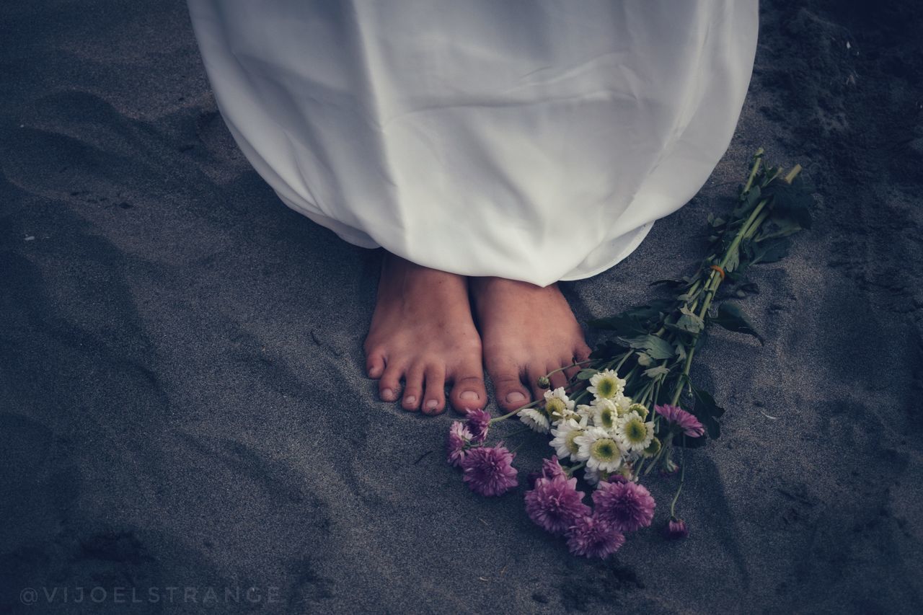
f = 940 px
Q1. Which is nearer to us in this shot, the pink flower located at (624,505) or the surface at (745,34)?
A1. The pink flower located at (624,505).

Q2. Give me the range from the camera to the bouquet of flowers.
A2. Approx. 81.5 cm.

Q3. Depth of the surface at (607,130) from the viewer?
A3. Approx. 82.8 cm.

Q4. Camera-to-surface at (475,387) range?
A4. Approx. 84.8 cm.

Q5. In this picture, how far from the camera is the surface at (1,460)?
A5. Approx. 78.7 cm.

